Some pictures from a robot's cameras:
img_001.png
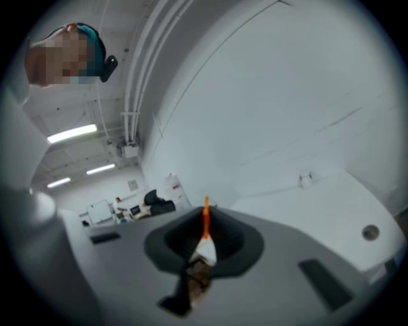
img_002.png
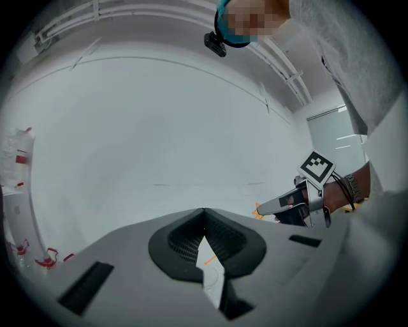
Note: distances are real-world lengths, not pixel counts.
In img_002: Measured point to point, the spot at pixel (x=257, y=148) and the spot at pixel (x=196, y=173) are 70 cm apart.
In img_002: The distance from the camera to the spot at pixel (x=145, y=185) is 50 cm.
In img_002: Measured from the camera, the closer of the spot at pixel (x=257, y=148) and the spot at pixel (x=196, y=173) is the spot at pixel (x=196, y=173).
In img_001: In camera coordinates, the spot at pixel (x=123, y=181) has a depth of 420 cm.
